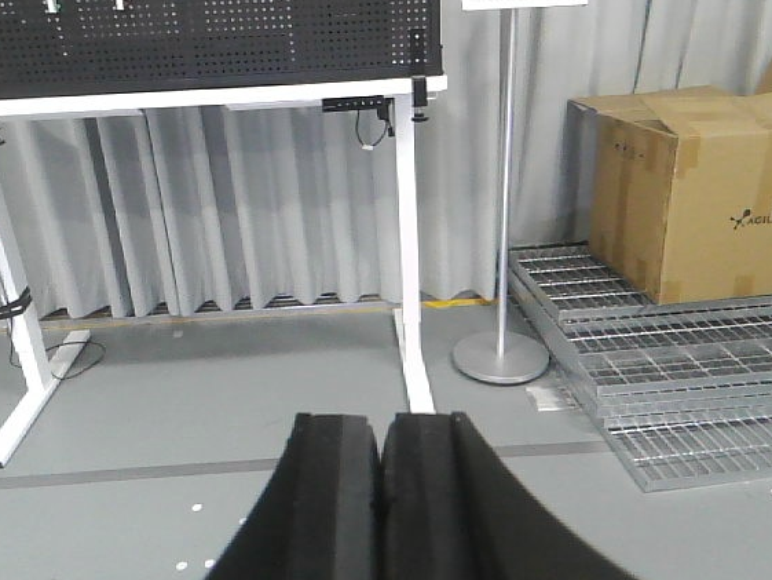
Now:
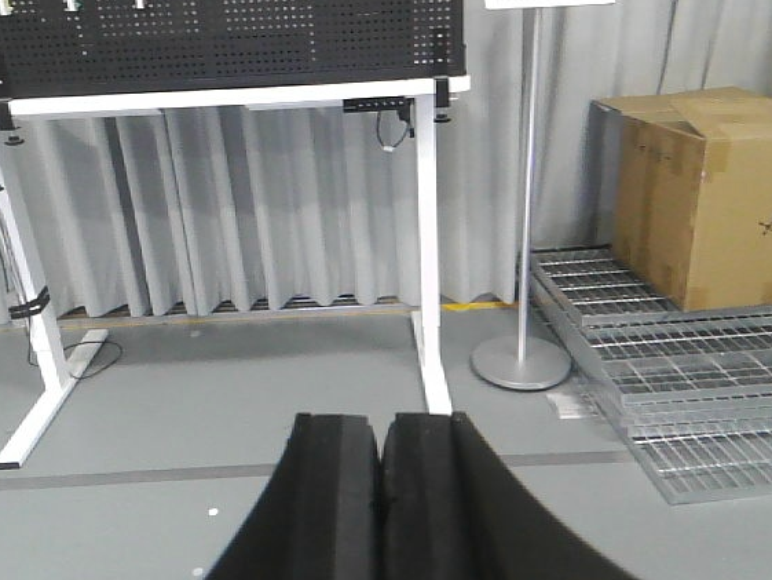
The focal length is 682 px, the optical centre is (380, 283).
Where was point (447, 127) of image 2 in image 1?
[426, 126]
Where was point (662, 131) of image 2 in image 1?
[636, 129]
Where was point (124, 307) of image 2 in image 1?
[106, 308]
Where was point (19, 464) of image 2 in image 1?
[2, 464]
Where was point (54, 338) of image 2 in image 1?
[36, 339]
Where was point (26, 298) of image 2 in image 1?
[8, 299]
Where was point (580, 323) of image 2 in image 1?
[557, 317]
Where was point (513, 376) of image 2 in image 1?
[493, 371]
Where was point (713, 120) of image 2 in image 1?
[684, 118]
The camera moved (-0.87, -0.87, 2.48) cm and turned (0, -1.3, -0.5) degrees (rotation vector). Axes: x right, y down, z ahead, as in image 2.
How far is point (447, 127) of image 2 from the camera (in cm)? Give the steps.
In image 1: (426, 126)
Lens distortion: small
Corrected for the turn = (426, 126) rotated by (0, 1.3, 0.5) degrees = (443, 126)
Disparity in x = 443 − 447 = -4 px, too small to triangulate
Estimated depth ≈ 211.4 cm
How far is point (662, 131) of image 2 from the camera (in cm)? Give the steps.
In image 1: (636, 129)
Lens distortion: small
Corrected for the turn = (636, 129) rotated by (0, 1.3, 0.5) degrees = (655, 130)
Disparity in x = 655 − 662 = -7 px, too small to triangulate
Estimated depth ≈ 178.8 cm
